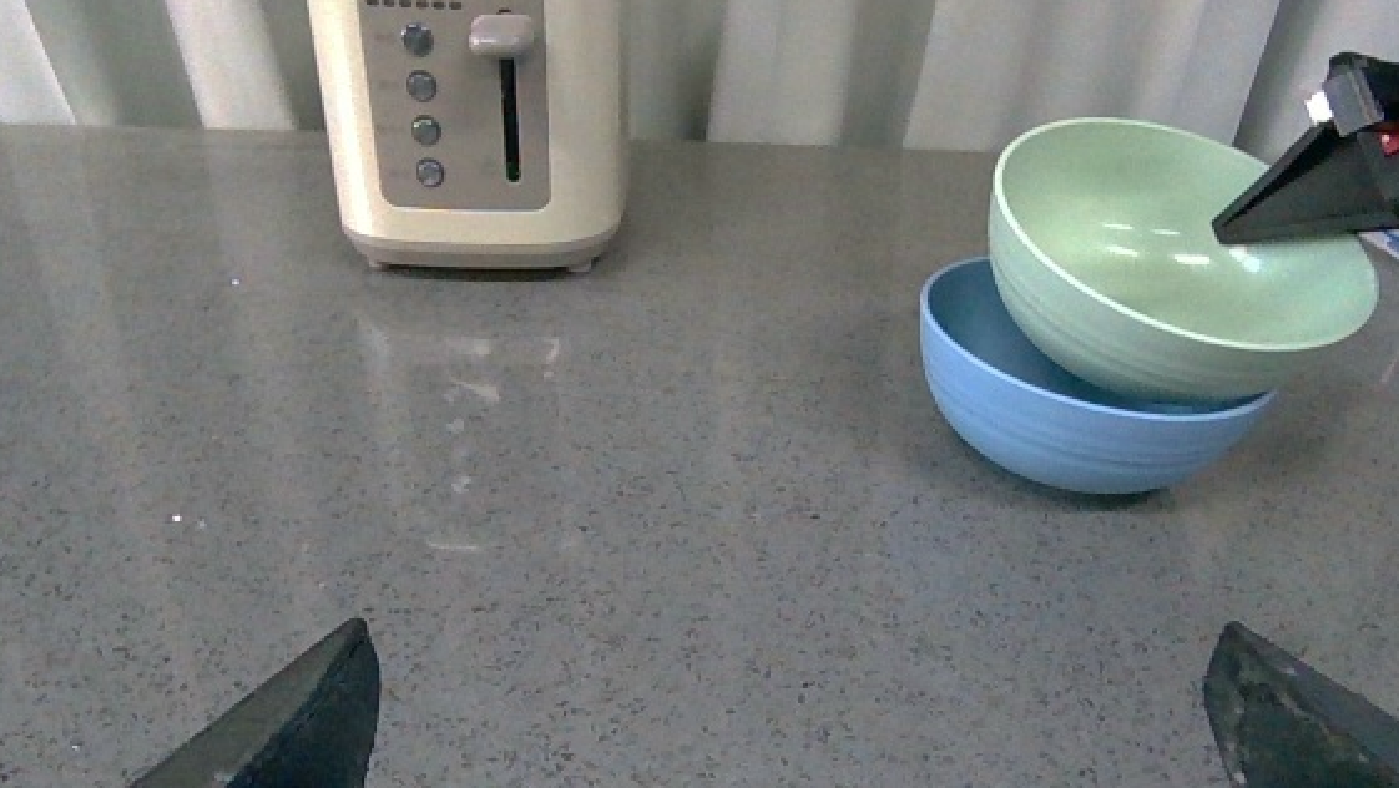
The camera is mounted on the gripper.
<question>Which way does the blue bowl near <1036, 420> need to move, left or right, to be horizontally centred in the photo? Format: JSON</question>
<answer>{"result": "left"}</answer>
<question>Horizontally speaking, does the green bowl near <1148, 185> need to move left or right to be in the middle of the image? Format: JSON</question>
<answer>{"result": "left"}</answer>
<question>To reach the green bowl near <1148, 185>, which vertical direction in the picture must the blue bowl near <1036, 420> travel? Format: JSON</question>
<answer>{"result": "up"}</answer>
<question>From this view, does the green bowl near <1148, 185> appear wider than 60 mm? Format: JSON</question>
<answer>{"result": true}</answer>
